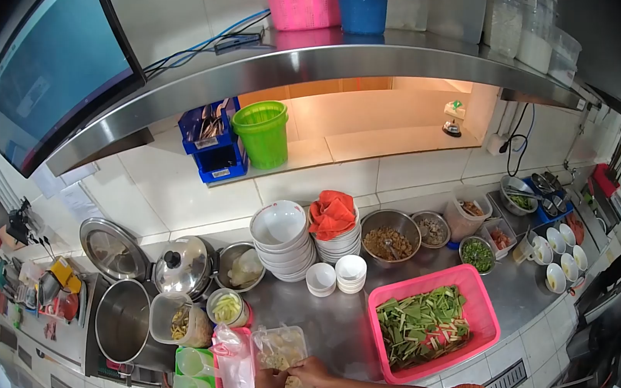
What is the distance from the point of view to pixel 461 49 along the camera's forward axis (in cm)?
34.9

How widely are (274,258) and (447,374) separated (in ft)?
4.99

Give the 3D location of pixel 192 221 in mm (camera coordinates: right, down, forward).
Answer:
(-455, 97, 825)

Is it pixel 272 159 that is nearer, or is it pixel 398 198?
pixel 272 159

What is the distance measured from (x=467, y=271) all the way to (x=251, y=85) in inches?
33.80

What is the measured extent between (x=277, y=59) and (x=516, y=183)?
3.689 feet

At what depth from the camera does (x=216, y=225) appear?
816mm

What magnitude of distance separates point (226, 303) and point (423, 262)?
30.43 inches

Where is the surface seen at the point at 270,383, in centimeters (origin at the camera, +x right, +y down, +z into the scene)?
(-9.5, 42.3, 40.2)

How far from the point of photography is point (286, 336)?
2.014ft

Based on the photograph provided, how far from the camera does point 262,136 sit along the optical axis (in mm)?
613

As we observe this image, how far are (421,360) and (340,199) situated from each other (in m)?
0.58

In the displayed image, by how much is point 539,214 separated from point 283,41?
120.8cm

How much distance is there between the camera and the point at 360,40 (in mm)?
285

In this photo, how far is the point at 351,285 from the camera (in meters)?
0.69

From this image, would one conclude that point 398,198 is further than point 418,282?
Yes

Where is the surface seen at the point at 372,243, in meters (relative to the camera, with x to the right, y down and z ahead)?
(0.229, 0.181, 0.836)

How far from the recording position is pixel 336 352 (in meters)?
0.62

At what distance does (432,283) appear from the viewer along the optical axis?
2.193 ft

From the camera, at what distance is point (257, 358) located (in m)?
0.58
